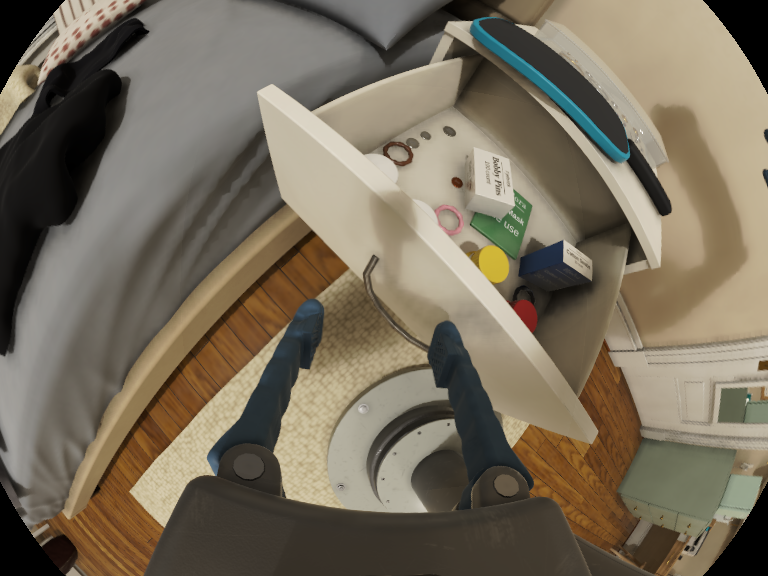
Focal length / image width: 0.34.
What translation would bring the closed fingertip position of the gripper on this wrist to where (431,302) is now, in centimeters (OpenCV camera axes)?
(4.2, -1.9, 3.2)

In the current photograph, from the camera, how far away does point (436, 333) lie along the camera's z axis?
6.62 inches

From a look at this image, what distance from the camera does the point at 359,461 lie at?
568 mm

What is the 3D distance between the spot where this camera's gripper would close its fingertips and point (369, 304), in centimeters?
51.2

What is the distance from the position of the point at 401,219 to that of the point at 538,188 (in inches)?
15.41

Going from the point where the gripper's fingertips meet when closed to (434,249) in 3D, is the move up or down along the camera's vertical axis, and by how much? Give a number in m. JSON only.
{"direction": "up", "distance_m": 0.053}

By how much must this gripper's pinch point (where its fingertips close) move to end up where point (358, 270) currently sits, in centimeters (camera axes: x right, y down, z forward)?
(-2.5, -5.1, 12.0)

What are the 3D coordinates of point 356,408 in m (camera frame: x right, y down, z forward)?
(-0.068, 0.299, 0.593)

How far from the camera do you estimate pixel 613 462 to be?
840 millimetres

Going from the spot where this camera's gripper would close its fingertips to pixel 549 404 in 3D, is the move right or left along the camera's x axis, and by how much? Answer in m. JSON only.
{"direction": "right", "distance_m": 0.143}

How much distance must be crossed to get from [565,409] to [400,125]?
1.261 ft

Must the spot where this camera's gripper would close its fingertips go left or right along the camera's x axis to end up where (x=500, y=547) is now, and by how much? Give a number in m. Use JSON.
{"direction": "right", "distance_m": 0.030}

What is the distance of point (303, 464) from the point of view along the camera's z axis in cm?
56.9

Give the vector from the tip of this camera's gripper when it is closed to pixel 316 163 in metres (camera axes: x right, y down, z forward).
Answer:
(-0.044, -0.120, -0.007)

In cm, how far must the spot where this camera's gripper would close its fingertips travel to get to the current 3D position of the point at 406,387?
51.1

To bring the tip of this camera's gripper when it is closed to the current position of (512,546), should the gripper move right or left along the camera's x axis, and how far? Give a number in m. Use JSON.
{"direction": "right", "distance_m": 0.033}

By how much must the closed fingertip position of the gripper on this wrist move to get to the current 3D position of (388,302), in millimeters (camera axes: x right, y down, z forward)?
(9, -14, 127)

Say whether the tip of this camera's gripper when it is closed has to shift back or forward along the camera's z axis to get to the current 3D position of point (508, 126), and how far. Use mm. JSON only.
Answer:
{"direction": "forward", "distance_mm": 168}

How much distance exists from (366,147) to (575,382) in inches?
14.59

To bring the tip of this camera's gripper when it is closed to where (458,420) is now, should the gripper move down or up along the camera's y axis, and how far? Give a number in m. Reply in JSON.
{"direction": "down", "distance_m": 0.033}
